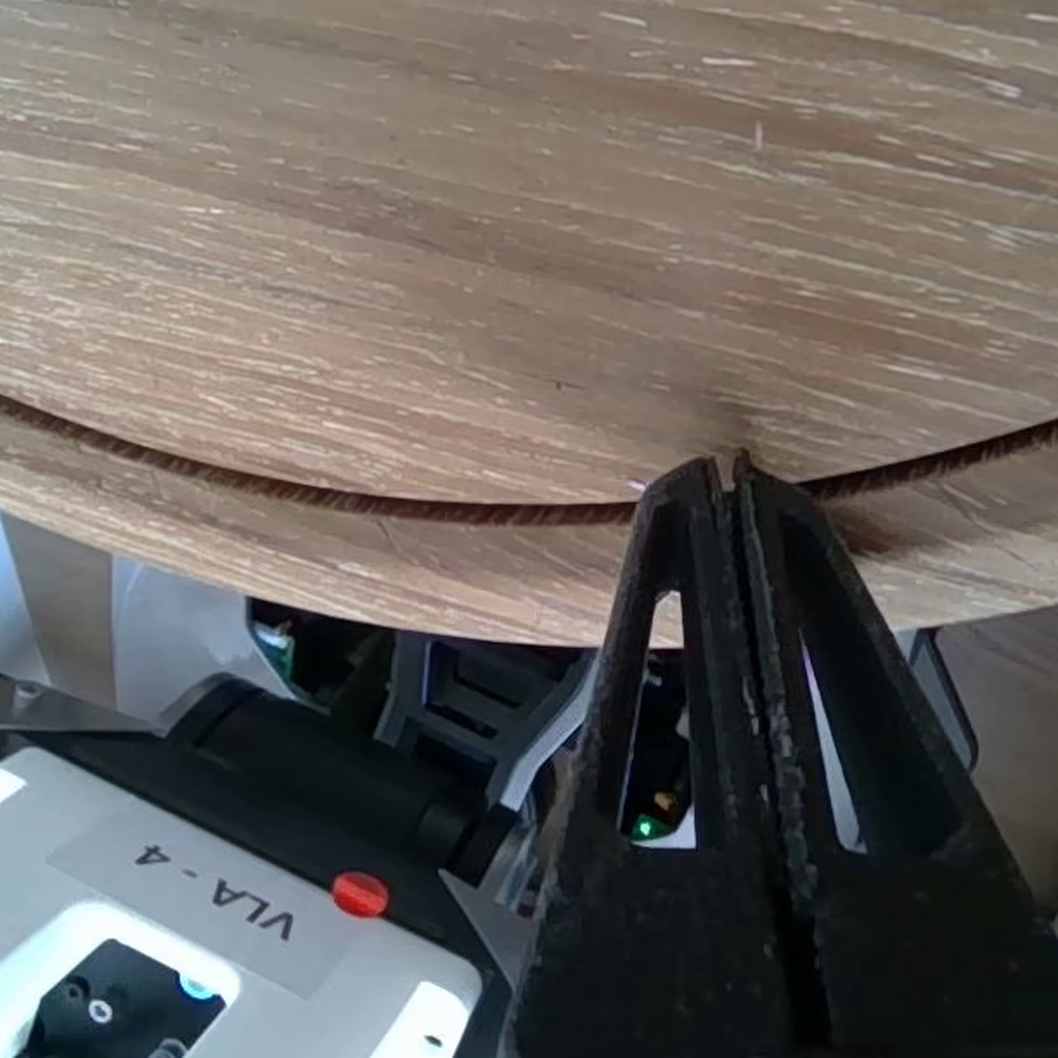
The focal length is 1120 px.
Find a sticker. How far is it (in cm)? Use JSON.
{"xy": [253, 913], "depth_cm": 38.4}
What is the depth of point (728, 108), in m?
0.108
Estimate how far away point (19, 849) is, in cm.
36.6
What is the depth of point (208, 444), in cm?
15.9
